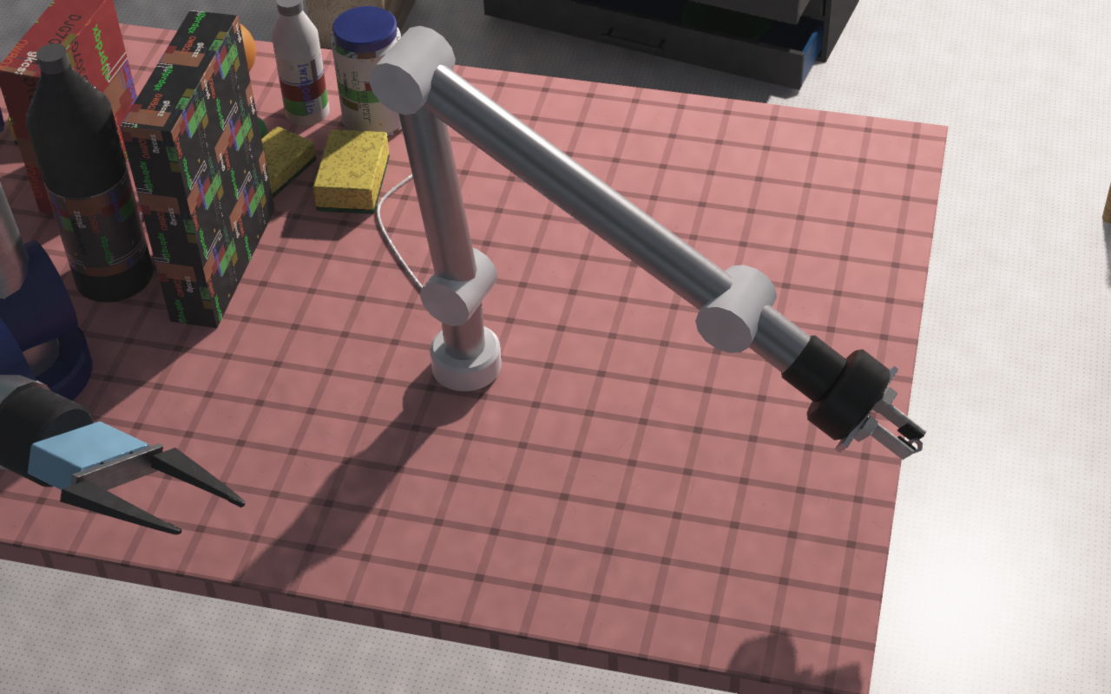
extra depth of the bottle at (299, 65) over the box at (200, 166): 29 cm
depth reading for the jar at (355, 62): 213 cm
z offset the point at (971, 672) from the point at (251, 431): 77 cm
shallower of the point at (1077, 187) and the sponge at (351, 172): the sponge at (351, 172)
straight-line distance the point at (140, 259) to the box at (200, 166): 19 cm
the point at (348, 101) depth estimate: 218 cm
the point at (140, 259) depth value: 202 cm
